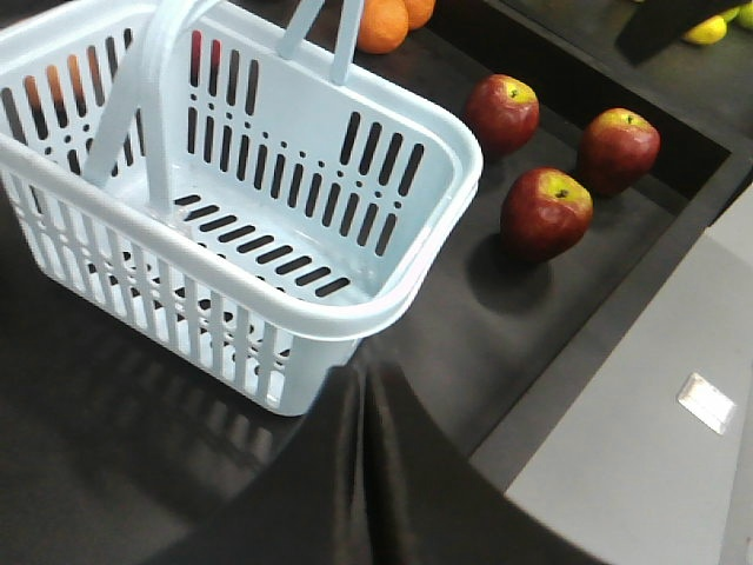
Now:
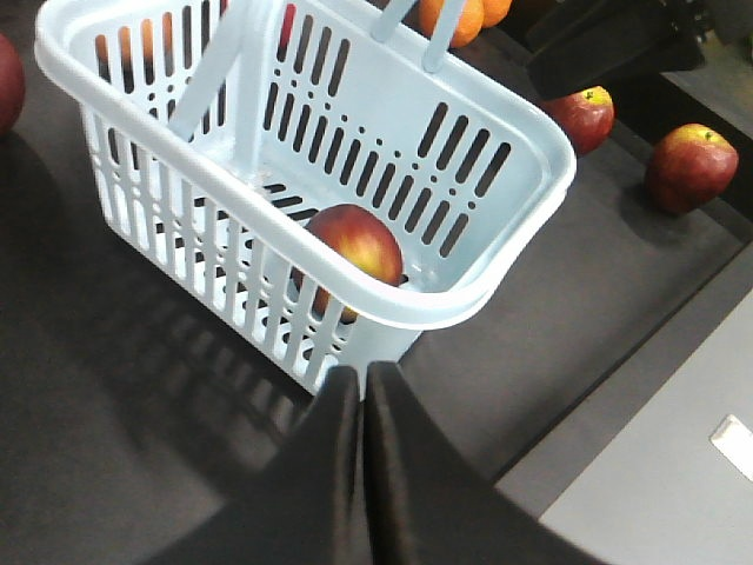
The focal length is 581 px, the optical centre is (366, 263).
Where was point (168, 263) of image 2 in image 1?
[107, 302]
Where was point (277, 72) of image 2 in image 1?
[193, 97]
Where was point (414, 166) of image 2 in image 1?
[339, 174]
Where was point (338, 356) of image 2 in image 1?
[282, 371]
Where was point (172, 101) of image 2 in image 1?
[90, 140]
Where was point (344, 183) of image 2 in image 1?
[275, 196]
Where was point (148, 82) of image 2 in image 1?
[62, 126]
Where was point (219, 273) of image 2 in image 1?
[157, 306]
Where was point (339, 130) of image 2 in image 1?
[262, 146]
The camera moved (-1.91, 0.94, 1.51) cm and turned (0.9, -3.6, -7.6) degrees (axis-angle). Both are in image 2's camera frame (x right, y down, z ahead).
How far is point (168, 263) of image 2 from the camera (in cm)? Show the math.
In image 1: (107, 302)
Lens distortion: small
Without the rotation = (107, 302) rotated by (-0.9, 3.6, 7.6) degrees = (146, 279)
Parallax in x = 146 − 168 = -22 px
Pixels from centre = 146 − 366 = -220 px
Depth = (focal length × move right − pixels from centre × move ahead) / parallax = (581 × (-1.91) − (-220) × 1.51) / (-22) = (-1109.71 − (-332.2)) / (-22) = -777.51 / (-22) = 35.3 cm
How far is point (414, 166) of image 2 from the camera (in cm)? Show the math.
In image 1: (339, 174)
Lens distortion: small
Without the rotation = (339, 174) rotated by (-0.9, 3.6, 7.6) degrees = (387, 183)
Parallax in x = 387 − 414 = -27 px
Pixels from centre = 387 − 366 = 21 px
Depth = (focal length × move right − pixels from centre × move ahead) / parallax = (581 × (-1.91) − 21 × 1.51) / (-27) = (-1109.71 − 31.71) / (-27) = -1141.42 / (-27) = 42.3 cm
